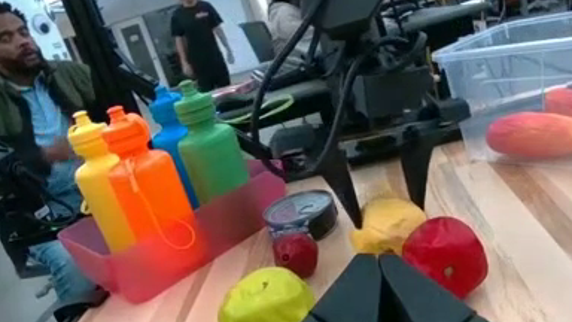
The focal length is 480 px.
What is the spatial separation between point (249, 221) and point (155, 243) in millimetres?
127

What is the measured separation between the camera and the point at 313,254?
1.569ft

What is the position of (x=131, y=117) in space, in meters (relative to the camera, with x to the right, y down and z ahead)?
(-0.166, -0.047, 0.549)

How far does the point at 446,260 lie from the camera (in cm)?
34.8

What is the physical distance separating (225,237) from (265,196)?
75 mm

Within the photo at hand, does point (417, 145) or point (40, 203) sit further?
point (40, 203)

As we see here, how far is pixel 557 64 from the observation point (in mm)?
481

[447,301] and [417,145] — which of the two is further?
[417,145]

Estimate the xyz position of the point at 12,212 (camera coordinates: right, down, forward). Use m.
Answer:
(-0.465, 0.090, 0.866)

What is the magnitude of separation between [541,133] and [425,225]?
249mm

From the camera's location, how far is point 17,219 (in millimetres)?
866

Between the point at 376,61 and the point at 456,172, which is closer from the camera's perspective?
the point at 376,61

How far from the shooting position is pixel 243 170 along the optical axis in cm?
61.7

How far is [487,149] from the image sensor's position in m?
0.606

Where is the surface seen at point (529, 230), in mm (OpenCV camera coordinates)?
(230, 65, 434)

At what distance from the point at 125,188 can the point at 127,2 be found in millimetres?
5102

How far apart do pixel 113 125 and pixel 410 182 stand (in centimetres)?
32.0

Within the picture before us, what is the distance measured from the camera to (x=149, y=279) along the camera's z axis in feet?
1.754

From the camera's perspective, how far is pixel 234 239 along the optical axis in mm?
604

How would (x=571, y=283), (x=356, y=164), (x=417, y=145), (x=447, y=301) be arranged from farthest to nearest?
(x=356, y=164), (x=417, y=145), (x=571, y=283), (x=447, y=301)

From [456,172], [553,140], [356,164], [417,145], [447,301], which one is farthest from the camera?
[356,164]

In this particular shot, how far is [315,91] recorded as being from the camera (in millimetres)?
1143

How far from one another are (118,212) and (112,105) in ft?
0.851
